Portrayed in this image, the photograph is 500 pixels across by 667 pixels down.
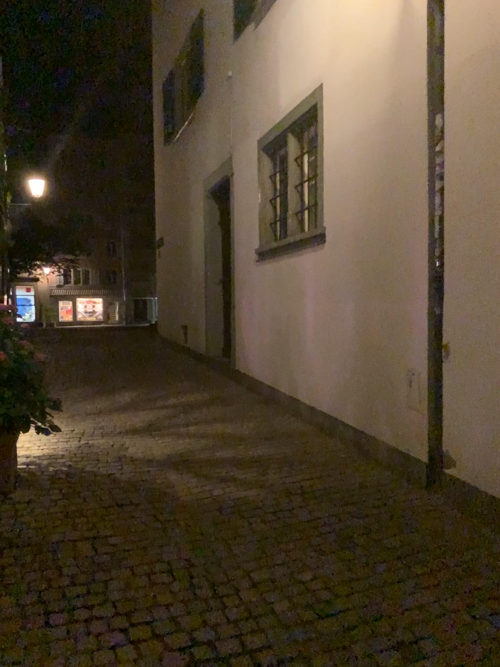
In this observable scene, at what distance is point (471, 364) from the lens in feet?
10.9

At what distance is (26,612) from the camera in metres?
2.40

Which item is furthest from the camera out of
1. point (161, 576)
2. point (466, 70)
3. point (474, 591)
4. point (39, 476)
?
point (39, 476)

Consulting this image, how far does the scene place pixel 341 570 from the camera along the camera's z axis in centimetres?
276

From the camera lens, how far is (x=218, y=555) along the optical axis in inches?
116

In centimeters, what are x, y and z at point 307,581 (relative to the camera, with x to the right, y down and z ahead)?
(28, 123, 268)

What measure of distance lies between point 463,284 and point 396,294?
713 mm

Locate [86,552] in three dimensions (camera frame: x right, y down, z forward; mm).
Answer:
(-861, 1195, 2936)

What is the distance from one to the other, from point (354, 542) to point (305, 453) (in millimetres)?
1527

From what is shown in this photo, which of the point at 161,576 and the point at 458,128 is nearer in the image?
the point at 161,576

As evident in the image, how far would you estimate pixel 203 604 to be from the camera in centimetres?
250

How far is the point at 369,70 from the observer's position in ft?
14.2

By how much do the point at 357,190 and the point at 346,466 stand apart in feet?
7.25

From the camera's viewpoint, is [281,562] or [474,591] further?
[281,562]

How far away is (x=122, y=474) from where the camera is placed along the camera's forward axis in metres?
4.11

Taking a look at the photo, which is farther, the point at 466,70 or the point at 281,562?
the point at 466,70

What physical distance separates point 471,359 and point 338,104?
2671 mm

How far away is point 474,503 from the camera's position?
3291 millimetres

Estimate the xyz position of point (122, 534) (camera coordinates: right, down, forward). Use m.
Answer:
(-0.72, 1.18, 3.16)

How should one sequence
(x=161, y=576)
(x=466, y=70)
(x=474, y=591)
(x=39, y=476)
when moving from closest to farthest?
(x=474, y=591) → (x=161, y=576) → (x=466, y=70) → (x=39, y=476)

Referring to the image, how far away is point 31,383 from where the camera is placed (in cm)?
391

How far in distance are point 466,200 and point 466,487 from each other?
1.73 m

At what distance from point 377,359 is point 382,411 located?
0.40 meters
